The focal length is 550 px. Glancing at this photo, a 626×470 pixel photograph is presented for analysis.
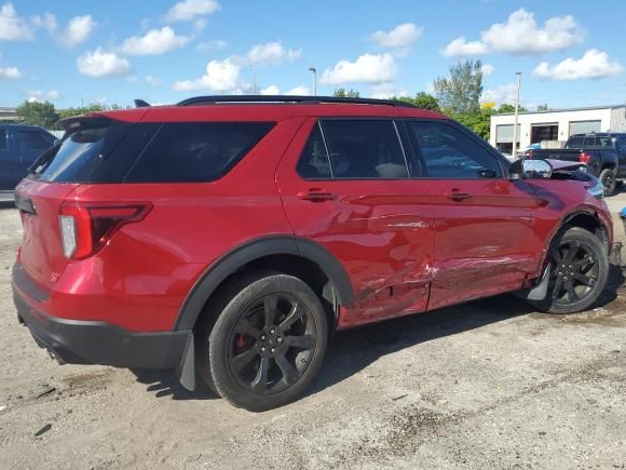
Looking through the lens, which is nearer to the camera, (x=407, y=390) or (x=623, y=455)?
(x=623, y=455)

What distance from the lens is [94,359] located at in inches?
113

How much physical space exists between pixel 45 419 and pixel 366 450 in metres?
1.86

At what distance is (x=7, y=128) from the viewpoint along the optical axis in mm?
13493

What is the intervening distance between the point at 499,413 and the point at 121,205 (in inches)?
95.6

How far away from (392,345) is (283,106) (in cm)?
207

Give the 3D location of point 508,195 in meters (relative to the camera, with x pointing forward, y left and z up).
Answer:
(4.36, -1.54, 0.31)

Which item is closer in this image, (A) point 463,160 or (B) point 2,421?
(B) point 2,421

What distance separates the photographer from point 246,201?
10.1 ft

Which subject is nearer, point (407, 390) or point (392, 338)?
point (407, 390)

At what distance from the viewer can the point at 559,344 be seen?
4.39 metres

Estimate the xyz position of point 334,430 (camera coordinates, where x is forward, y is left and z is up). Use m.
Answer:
(3.10, -0.12, -1.09)

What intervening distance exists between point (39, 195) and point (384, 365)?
2.51 m

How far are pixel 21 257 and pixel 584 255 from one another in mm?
4663

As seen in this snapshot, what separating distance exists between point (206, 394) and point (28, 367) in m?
1.41

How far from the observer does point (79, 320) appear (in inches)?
109

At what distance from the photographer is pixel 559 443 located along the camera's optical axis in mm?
2957

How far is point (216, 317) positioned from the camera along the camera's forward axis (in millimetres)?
3107

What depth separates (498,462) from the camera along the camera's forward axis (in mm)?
2783

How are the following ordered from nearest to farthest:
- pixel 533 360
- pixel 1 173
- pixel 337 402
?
pixel 337 402
pixel 533 360
pixel 1 173

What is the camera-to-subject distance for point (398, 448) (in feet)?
9.56

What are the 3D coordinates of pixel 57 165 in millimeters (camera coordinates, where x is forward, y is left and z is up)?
(3165, 1469, 398)

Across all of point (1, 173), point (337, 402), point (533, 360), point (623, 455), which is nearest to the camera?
point (623, 455)
